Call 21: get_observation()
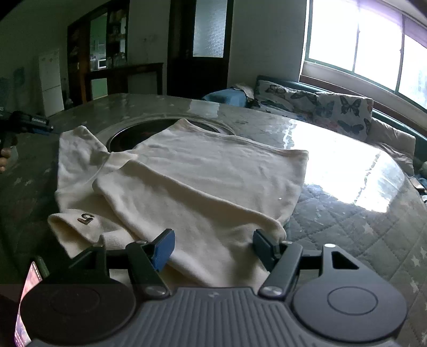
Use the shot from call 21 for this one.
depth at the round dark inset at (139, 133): 0.41 metres.
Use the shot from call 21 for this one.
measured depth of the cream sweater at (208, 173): 0.27 metres.
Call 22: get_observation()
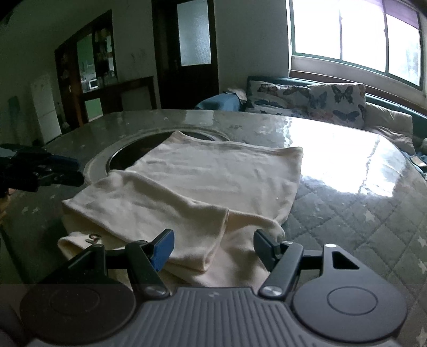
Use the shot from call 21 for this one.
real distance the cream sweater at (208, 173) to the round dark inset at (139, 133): 0.23 metres.
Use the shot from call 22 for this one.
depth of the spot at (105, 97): 2.57 metres.
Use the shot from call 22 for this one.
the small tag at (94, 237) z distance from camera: 0.18 metres.
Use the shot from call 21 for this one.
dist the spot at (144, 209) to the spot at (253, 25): 2.23 metres.
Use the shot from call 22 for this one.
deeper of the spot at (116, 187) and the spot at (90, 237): The spot at (116, 187).
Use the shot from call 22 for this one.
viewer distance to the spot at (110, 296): 0.05 metres.
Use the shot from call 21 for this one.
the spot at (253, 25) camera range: 1.55 metres.
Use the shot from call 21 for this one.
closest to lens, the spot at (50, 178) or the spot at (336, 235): The spot at (336, 235).
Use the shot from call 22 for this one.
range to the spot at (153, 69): 2.25 metres.
